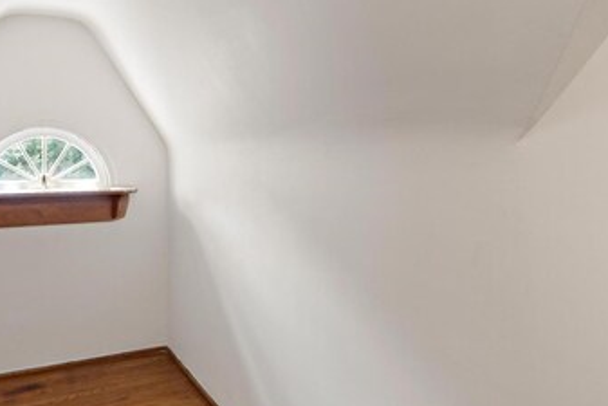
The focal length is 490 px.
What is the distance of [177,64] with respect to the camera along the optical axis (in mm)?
2099

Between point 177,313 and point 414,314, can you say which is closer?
point 414,314

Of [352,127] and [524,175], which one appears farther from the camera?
[352,127]

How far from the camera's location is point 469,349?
137 cm

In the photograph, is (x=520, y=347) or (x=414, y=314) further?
(x=414, y=314)

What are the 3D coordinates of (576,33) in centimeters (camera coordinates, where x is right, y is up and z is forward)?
(50, 32, 97)

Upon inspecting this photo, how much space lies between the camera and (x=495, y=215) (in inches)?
49.9

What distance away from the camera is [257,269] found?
227cm

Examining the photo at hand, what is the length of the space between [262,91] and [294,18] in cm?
47

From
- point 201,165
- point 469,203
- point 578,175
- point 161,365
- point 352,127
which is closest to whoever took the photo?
point 578,175

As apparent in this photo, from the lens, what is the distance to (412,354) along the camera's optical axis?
1.53 m

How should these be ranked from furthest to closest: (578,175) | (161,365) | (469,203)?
1. (161,365)
2. (469,203)
3. (578,175)

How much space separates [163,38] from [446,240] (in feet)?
4.60

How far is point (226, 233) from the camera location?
254cm

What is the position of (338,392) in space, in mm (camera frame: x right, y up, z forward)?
(103, -642, 1827)

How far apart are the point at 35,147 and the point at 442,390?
105 inches

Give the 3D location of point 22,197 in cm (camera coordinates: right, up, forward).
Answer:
(-160, 3, 262)

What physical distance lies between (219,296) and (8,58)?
73.6 inches

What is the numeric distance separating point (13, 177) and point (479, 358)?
2.75m

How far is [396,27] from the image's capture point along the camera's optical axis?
117 cm

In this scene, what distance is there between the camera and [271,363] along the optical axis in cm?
222

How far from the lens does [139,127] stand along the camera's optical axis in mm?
3153

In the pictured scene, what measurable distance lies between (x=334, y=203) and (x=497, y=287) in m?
0.61
